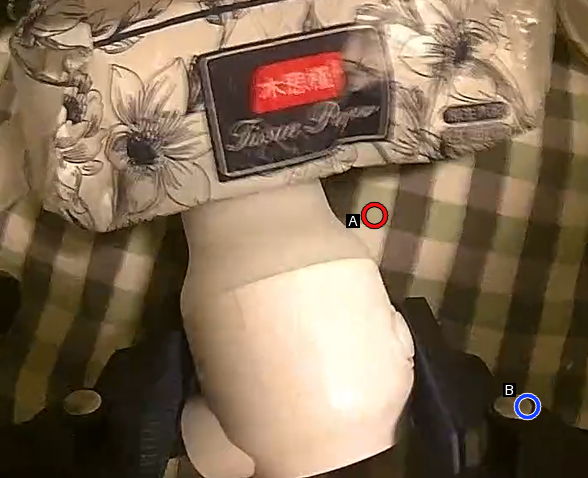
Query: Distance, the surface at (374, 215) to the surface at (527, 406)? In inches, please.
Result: 2.5 inches
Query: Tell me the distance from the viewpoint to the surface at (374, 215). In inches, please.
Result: 4.9 inches
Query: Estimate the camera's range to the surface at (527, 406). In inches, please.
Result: 2.9 inches
